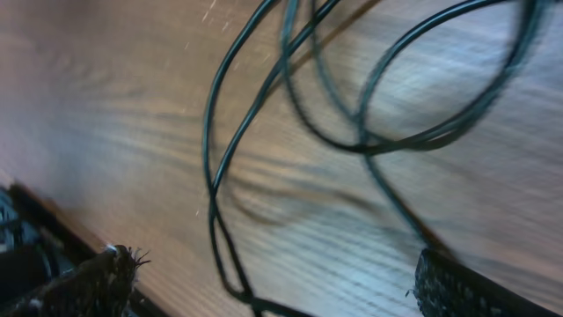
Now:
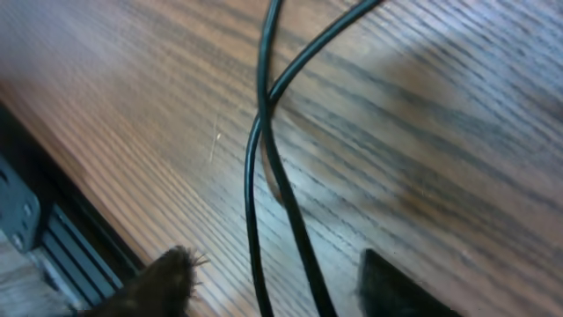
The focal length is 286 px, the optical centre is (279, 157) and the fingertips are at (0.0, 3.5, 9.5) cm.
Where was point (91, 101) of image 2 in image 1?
[121, 211]
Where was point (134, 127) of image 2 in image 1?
[149, 221]
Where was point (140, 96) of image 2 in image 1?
[148, 201]
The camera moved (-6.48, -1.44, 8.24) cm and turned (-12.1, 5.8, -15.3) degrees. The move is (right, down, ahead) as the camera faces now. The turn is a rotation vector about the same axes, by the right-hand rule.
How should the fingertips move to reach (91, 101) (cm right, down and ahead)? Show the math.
Same point in image 1: (121, 211)
Lens distortion: small, but the shift is too small to rely on once the turn is undone
Depth ≈ 19.5 cm
Right of the camera ≈ -13.0 cm
Down from the camera ≈ -3.8 cm
From the fingertips = (right, down, depth) - fingertips = (-13.0, -3.8, 19.5) - (0.0, 3.5, 9.5) = (-13.0, -7.3, 10.0) cm
If I closed now, would that point be between the fingertips? no
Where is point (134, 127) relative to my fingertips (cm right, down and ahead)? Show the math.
Same point in image 1: (149, 221)
Lens distortion: small
Without the rotation = (149, 221) rotated by (12.1, -5.8, 15.3) degrees = (109, 120)
Shift in x = 109 - 134 = -25 px
Pixels from centre = 109 - 279 = -170 px
Depth = (focal length * move right - pixels from centre * move ahead) / shift = (286 * (-6.48) - (-170) * 8.24) / (-25) = (-1853.28 - (-1400.8)) / (-25) = -452.48 / (-25) = 18.1 cm
Right of the camera = (x - centre x) * depth / focal length = (134 - 279) * 18.1 / 286 = -9.2 cm
Down from the camera = (y - centre y) * depth / focal length = (127 - 157) * 18.1 / 286 = -1.9 cm
From the fingertips = (right, down, depth) - fingertips = (-9.2, -1.9, 18.1) - (0.0, 3.5, 9.5) = (-9.2, -5.4, 8.6) cm
If I closed now, would that point be between the fingertips? no
